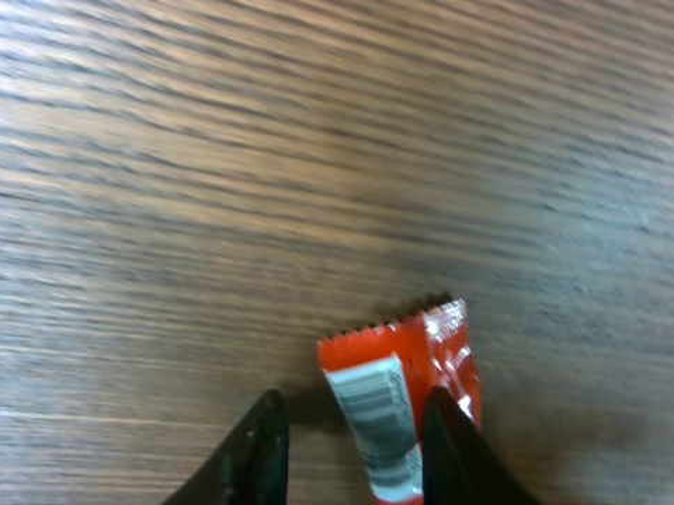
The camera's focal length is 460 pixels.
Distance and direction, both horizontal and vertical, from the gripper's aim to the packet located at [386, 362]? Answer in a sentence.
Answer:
Getting the TCP in line with the packet located at [386, 362] takes 0.7 centimeters right and 0.9 centimeters up.
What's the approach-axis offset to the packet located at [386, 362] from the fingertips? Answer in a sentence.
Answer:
Looking down the gripper's axis, the fingertips are behind the packet located at [386, 362] by 0.6 centimeters.
